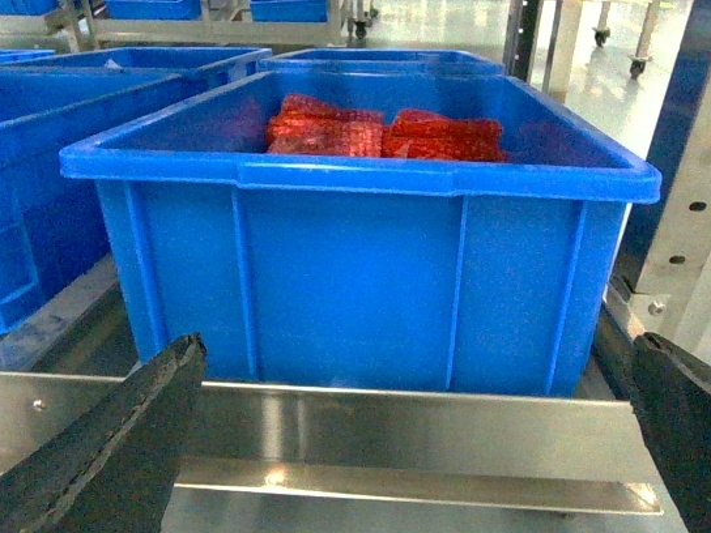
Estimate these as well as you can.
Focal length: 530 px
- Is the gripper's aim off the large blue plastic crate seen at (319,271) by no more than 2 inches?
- No.
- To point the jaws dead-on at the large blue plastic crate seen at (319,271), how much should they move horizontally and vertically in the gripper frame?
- Left 4.0 centimeters; down 11.8 centimeters.
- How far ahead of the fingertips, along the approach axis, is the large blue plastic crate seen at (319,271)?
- About 19.8 centimeters.
